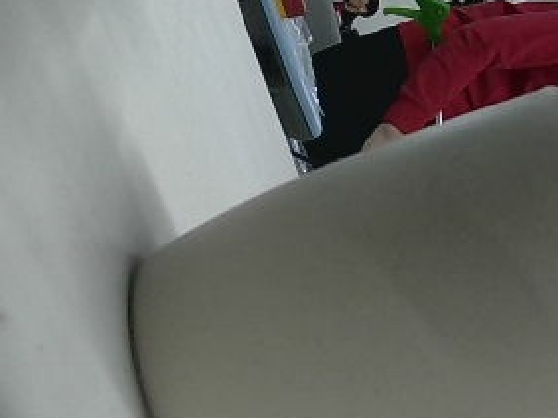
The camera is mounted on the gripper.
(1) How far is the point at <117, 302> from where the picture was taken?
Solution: 206 millimeters
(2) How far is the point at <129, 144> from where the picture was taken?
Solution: 248 millimeters
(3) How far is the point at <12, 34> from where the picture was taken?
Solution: 184 millimeters
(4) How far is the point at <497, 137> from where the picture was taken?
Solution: 193 millimeters
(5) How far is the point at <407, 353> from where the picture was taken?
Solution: 186 millimeters
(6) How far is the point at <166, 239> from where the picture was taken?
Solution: 260 millimeters
